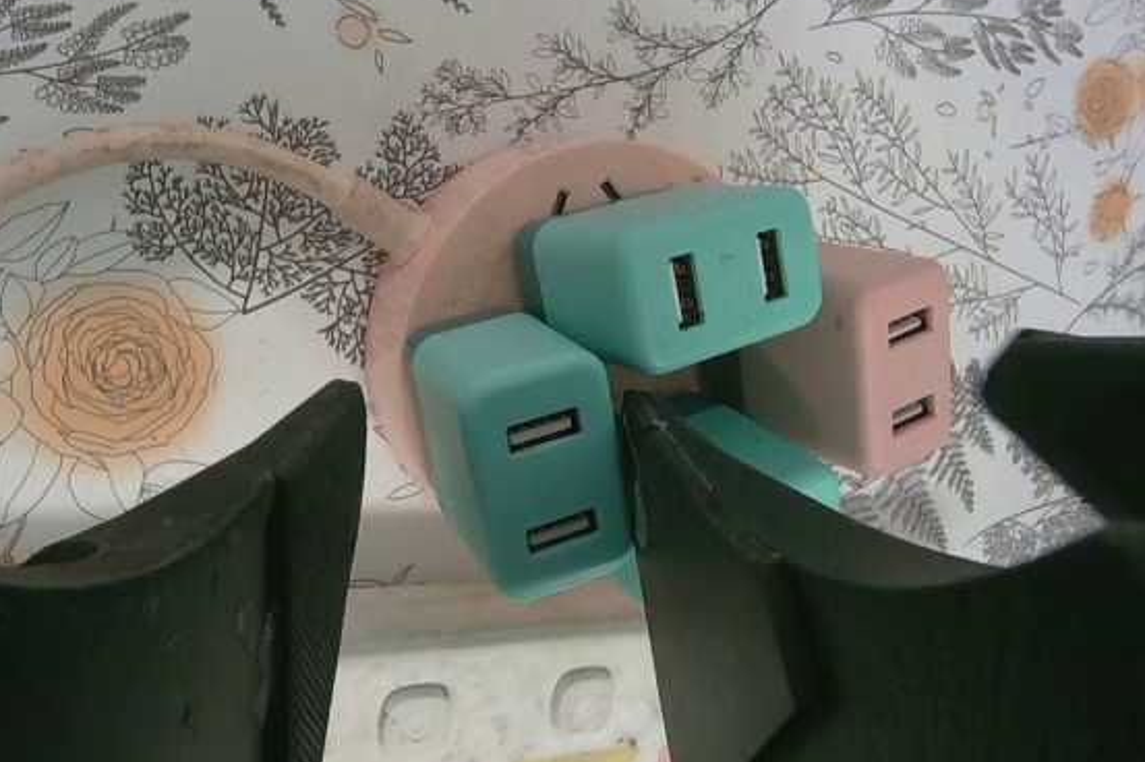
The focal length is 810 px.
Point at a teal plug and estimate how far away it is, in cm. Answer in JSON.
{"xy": [671, 278], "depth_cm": 13.3}
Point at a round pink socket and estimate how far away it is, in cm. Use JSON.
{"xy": [460, 276], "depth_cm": 16.4}
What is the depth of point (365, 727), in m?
0.17
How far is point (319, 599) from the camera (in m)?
0.12
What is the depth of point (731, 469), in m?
0.10
